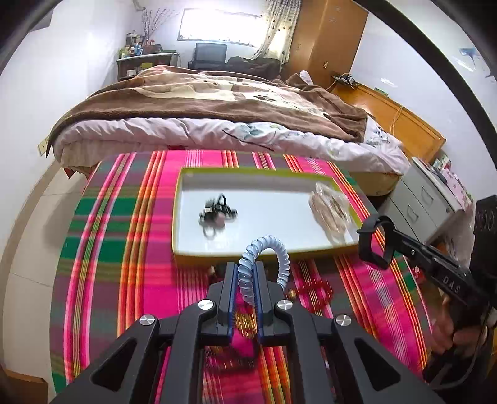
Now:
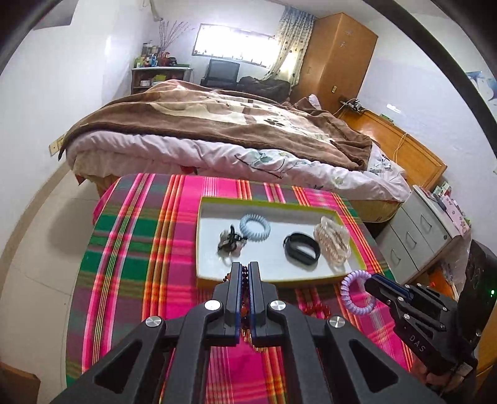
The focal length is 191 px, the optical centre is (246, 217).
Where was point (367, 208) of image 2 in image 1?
[365, 180]
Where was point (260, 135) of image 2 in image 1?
[250, 109]
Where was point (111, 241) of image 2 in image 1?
[89, 224]
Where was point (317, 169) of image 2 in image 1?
[311, 140]
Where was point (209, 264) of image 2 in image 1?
[189, 239]
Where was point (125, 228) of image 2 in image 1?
[104, 210]
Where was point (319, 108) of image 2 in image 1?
[311, 83]
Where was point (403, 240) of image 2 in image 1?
[404, 213]
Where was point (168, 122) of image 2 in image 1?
[153, 104]
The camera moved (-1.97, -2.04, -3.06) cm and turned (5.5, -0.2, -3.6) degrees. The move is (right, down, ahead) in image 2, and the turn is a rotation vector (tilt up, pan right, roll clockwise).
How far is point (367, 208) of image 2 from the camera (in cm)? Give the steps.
In image 1: (365, 180)
Lens distortion: too large to triangulate
Depth ≈ 89.8 cm
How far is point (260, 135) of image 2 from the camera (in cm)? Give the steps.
In image 1: (250, 109)
Lens distortion: too large to triangulate
Depth ≈ 85.2 cm
